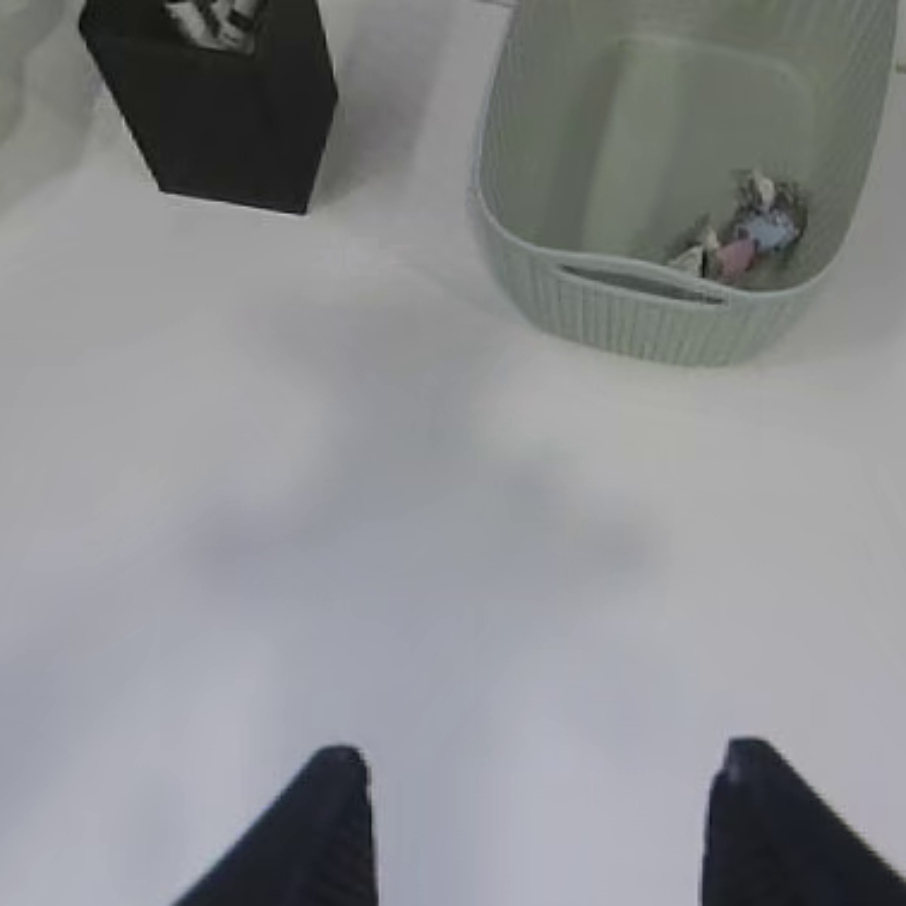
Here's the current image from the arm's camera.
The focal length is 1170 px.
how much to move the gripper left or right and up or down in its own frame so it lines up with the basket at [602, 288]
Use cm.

It's 3.2 cm right and 3.2 cm down.

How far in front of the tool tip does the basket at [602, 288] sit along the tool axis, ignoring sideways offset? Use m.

0.358 m in the pointing direction.

